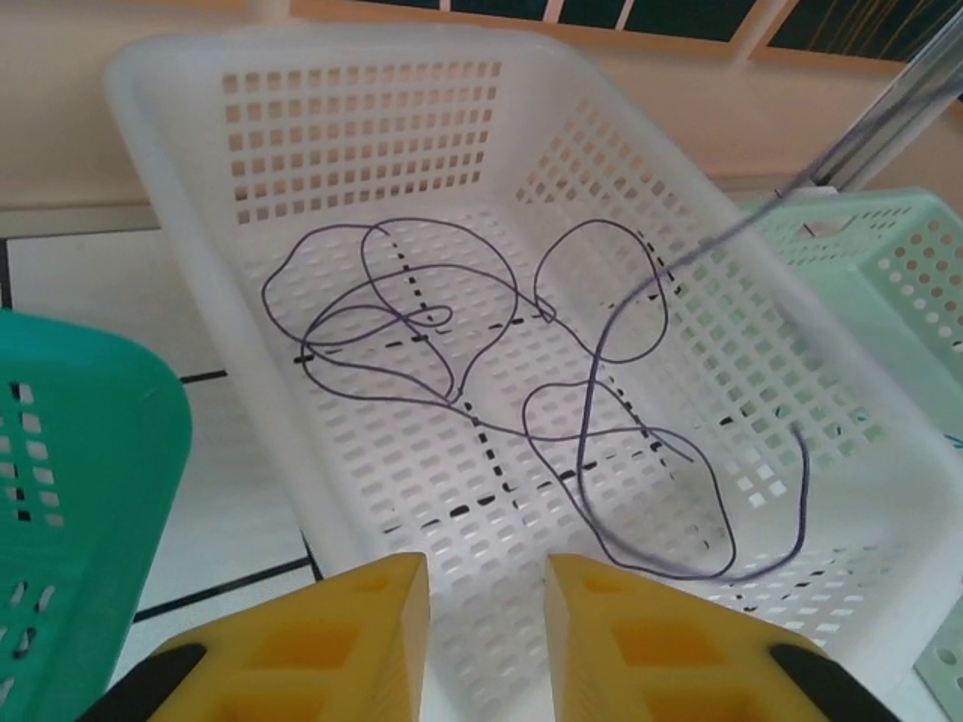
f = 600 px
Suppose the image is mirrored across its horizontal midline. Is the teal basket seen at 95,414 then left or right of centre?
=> Left
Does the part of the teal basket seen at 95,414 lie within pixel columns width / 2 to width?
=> No
